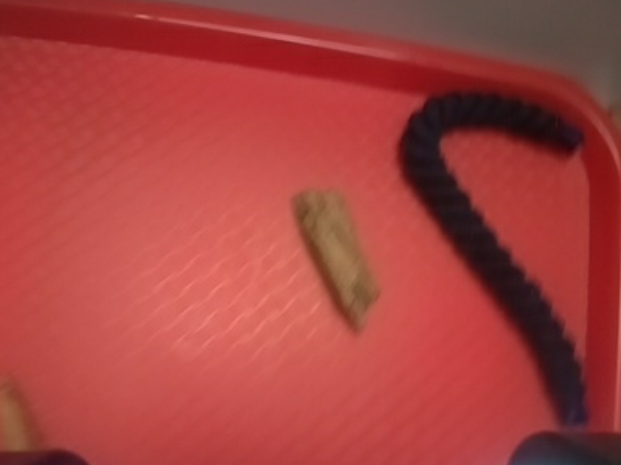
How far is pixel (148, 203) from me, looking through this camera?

Roughly 9.7in.

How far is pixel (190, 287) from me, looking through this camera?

Roughly 9.3in.

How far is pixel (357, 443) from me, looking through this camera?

Roughly 9.1in.

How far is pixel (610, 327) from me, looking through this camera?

Roughly 9.9in.

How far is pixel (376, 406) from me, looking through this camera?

Roughly 9.3in.

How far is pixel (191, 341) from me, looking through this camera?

Roughly 9.1in.

